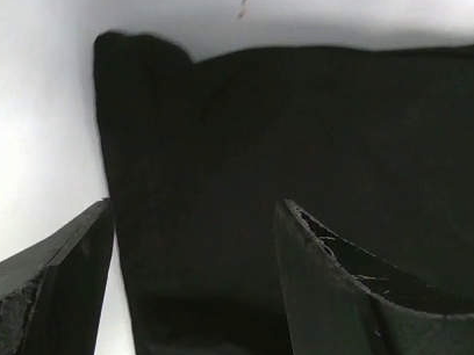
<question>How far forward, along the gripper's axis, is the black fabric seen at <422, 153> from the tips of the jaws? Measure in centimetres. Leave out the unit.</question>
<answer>2.1</answer>
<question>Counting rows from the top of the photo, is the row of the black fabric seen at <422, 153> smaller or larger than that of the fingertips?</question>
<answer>smaller</answer>
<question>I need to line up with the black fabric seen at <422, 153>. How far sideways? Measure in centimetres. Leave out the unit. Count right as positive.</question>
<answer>8.3</answer>
